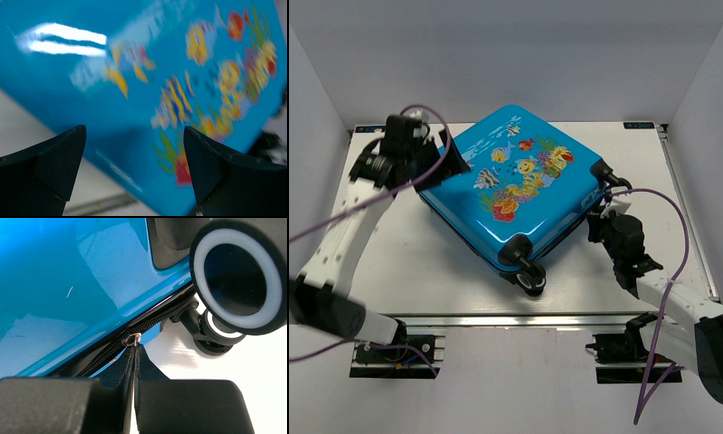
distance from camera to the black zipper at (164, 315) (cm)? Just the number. 15.3
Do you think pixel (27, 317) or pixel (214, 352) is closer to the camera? pixel (27, 317)
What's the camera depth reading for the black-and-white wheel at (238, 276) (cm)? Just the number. 9.6
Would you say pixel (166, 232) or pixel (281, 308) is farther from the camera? pixel (166, 232)
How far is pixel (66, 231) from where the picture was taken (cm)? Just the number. 7.8
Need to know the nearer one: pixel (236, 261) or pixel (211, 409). pixel (211, 409)
